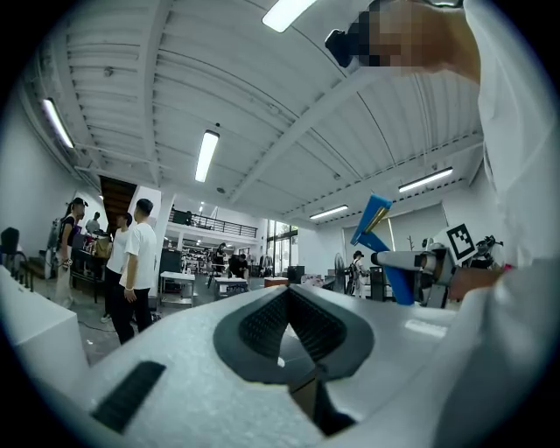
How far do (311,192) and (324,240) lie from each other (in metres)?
2.452

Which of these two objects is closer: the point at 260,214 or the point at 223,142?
the point at 223,142

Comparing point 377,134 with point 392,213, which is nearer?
point 377,134

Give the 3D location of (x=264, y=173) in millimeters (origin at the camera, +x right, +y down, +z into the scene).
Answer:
(-345, -975, 2539)

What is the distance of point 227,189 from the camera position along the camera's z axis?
10.227ft

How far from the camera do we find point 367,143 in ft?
5.369

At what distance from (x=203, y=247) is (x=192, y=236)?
0.637 metres

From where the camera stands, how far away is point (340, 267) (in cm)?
239.2

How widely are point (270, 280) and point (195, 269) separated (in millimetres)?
3423

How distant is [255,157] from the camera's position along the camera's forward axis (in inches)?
82.83

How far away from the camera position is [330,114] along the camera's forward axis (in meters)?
1.315

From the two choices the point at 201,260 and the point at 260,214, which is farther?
the point at 201,260

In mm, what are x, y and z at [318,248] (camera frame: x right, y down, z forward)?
(1413, 1011, 5009)

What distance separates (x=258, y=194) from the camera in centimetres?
335.2

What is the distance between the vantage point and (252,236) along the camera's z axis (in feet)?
17.292

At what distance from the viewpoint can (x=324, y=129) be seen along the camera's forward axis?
60.95 inches

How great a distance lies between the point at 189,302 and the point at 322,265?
4.346 metres
